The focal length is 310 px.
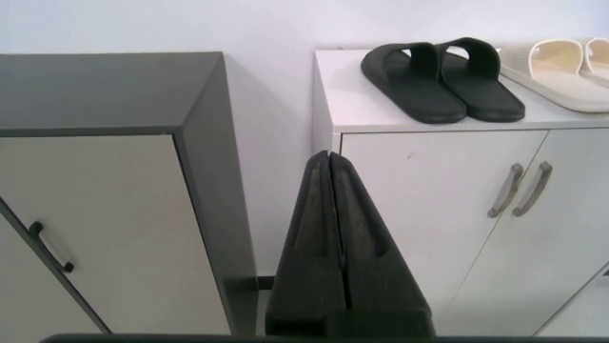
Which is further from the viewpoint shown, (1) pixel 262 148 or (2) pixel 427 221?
(1) pixel 262 148

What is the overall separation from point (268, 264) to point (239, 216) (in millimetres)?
378

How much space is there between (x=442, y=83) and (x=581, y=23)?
17.93 inches

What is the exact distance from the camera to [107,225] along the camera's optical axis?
461 millimetres

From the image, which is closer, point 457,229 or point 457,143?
point 457,143

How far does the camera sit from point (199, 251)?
0.51 metres

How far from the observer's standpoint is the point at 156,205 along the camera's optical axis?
436 mm

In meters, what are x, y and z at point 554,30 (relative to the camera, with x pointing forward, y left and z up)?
(0.636, -0.528, 0.302)

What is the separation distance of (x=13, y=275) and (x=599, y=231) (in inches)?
41.63

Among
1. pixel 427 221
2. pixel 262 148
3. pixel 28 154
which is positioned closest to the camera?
pixel 28 154

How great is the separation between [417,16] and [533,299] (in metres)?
0.69

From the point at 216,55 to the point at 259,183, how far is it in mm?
357

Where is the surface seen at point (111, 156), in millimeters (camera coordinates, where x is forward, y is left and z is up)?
(381, 237, 23)

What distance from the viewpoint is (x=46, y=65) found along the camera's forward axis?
0.53 metres

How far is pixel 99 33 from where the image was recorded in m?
0.57

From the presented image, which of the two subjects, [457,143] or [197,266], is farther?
[197,266]

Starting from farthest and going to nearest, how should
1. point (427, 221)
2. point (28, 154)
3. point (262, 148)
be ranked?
point (262, 148), point (427, 221), point (28, 154)

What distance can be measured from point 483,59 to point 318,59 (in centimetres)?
27.3

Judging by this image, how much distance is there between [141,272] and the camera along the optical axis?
545 millimetres

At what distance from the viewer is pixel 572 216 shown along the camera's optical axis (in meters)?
0.52

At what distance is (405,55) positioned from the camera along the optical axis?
0.53m

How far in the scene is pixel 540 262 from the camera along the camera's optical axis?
1.983ft

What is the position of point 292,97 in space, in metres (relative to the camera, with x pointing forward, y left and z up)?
(0.682, 0.022, 0.170)
